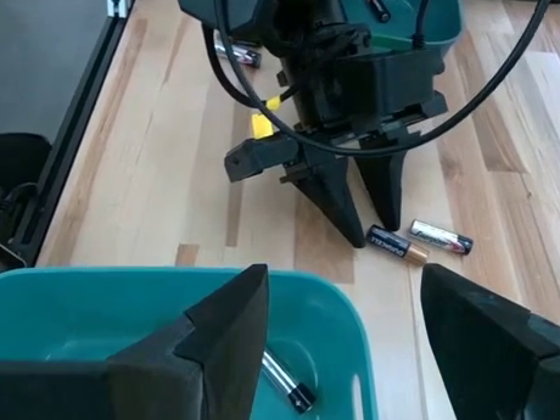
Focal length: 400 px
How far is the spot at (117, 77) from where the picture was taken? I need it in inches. Looks like 15.7 inches.
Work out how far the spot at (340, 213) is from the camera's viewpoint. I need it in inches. The spot at (340, 213) sits about 11.4 inches away.
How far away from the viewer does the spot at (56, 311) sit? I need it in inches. I'd estimate 9.4 inches.
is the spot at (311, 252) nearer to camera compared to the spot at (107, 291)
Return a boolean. false
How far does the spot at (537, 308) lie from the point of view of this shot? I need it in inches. Somewhere near 11.2 inches.
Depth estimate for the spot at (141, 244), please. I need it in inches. The depth is 12.0 inches.
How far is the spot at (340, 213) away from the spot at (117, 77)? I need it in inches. My estimate is 10.5 inches.
